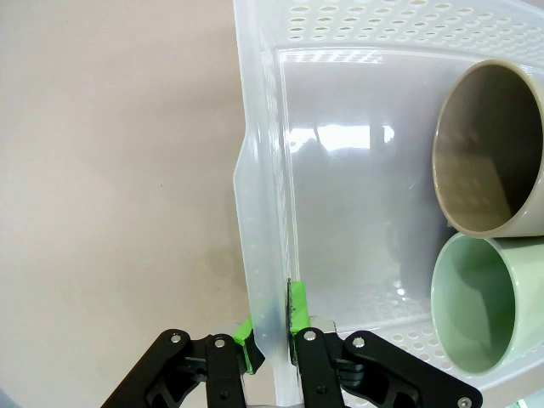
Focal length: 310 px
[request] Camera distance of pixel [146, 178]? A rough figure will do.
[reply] 18 centimetres
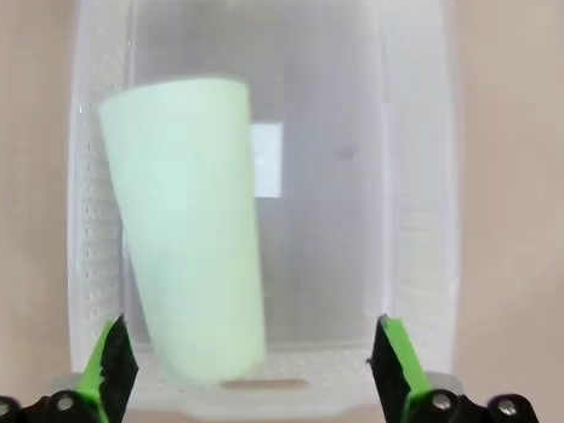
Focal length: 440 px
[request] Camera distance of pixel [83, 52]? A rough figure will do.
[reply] 22 centimetres
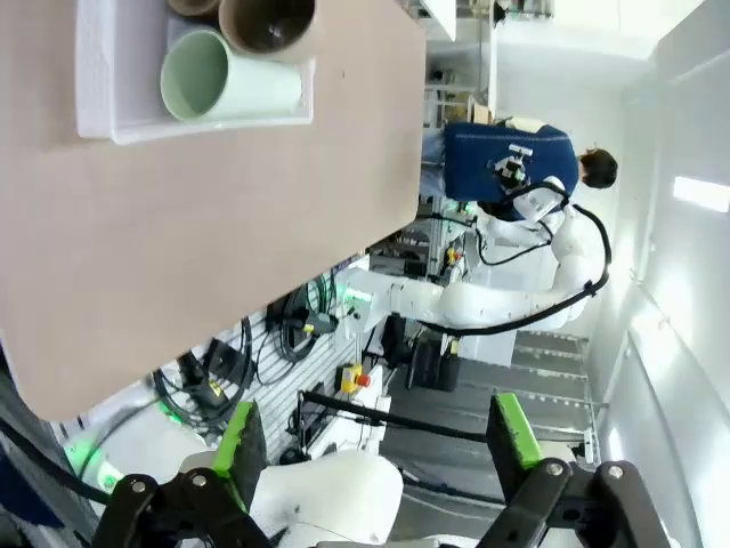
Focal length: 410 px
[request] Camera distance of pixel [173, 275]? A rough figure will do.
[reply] 40 centimetres
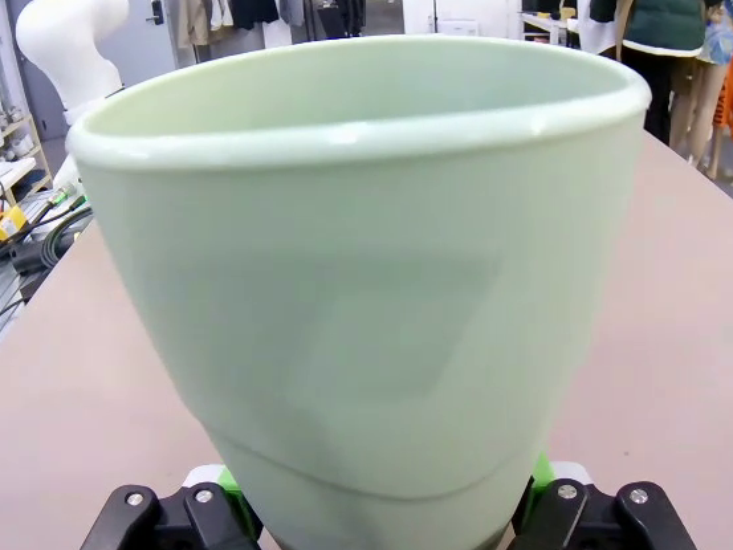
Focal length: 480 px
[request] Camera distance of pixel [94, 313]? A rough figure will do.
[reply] 29 centimetres
